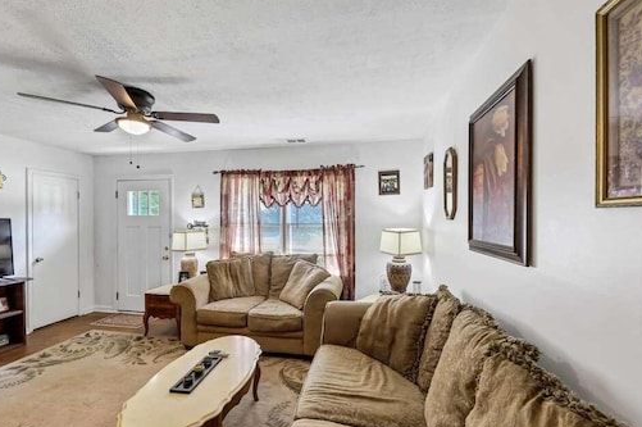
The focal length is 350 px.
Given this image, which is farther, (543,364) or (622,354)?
(543,364)

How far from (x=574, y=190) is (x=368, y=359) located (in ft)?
4.96

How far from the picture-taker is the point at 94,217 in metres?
4.99

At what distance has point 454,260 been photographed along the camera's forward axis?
270cm

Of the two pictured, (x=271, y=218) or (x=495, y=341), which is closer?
(x=495, y=341)

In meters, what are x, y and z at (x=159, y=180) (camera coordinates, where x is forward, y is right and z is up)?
(4.89, -2.37, 0.48)

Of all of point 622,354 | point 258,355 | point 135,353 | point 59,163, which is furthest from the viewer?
point 59,163

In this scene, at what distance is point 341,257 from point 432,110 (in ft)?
6.48

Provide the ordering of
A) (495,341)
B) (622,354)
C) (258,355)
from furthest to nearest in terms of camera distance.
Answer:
(258,355)
(495,341)
(622,354)

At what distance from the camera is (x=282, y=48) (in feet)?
6.70

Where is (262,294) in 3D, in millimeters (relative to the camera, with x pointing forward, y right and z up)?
(4035, -718, -974)

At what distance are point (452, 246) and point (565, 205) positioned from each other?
1.51 meters

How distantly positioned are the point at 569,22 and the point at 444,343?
1.43 m

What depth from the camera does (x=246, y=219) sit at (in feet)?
15.1

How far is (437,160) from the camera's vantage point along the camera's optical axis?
3.39m

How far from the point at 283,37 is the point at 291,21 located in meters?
0.16

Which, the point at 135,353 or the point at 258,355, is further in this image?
the point at 135,353

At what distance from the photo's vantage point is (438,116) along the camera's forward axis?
331 cm

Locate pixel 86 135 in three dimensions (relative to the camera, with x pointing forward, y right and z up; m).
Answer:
(3.79, -2.70, 0.89)

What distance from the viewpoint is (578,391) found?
118cm

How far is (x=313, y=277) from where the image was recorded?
373 centimetres

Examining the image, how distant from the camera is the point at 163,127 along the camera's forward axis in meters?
2.61

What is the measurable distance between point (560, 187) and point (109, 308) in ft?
18.4
